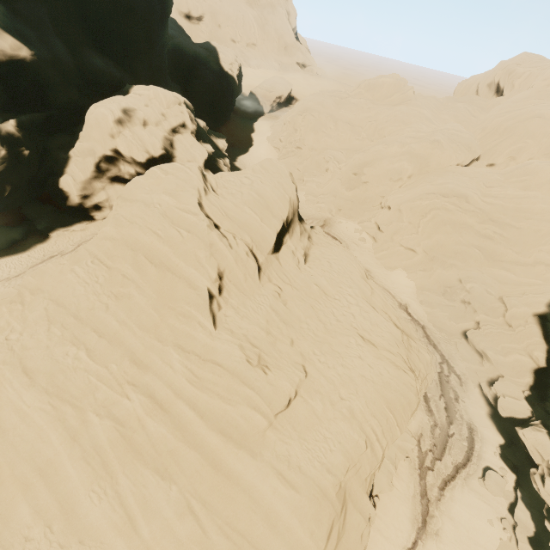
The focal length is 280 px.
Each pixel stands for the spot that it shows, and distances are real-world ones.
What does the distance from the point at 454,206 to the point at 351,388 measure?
24001 millimetres

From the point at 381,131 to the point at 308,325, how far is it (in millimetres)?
35111

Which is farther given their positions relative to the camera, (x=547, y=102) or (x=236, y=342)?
(x=547, y=102)

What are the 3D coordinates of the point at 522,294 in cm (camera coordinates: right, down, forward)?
(2189, 171, 2436)

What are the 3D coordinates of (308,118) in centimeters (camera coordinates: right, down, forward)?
(521, -2470, 4331)

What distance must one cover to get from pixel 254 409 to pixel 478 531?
19231 mm

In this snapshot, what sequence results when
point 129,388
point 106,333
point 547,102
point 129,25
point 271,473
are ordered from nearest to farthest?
point 271,473
point 129,388
point 106,333
point 547,102
point 129,25

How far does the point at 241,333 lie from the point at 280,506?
717cm

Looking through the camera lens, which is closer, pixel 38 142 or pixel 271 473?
pixel 271 473

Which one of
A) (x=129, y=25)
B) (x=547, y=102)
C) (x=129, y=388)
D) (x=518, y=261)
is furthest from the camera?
(x=129, y=25)

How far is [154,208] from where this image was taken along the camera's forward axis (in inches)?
626

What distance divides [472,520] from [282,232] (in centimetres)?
2333

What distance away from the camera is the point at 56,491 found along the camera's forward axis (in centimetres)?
1071

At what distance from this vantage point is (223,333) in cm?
1348

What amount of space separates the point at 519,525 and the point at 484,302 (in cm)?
1579

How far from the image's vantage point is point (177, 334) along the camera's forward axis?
1342 cm

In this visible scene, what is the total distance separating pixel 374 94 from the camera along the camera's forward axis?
141ft

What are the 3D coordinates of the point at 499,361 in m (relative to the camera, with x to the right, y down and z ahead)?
(18.22, 7.00, 22.30)

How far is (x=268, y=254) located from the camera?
1823 centimetres

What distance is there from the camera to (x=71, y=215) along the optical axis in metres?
30.0

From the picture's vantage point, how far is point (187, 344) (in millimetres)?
13117

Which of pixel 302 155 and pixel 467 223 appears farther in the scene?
pixel 302 155

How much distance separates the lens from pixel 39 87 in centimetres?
2647
